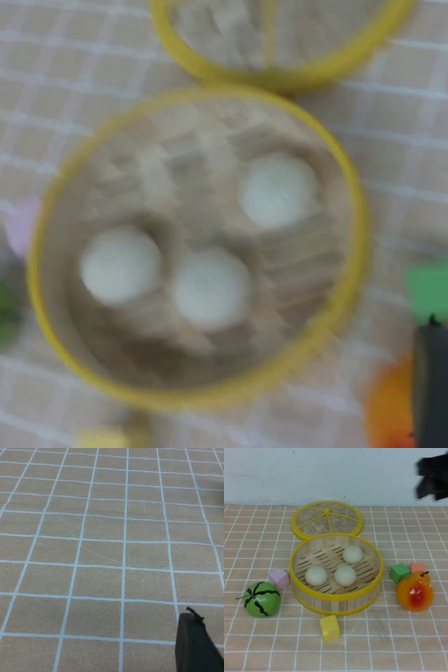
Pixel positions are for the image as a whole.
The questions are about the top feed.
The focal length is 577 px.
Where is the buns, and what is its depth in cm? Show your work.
Pixel: (277, 189)
Opposite edges: (241, 190), (317, 190)
Apparent size = 317 - 241 = 76 px
Real size ≈ 5.2 cm
Distance = focal length * real size / apparent size = 577 * 5.2 / 76 = 39.5 cm
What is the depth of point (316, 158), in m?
0.387
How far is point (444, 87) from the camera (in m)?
0.406
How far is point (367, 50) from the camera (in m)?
0.419
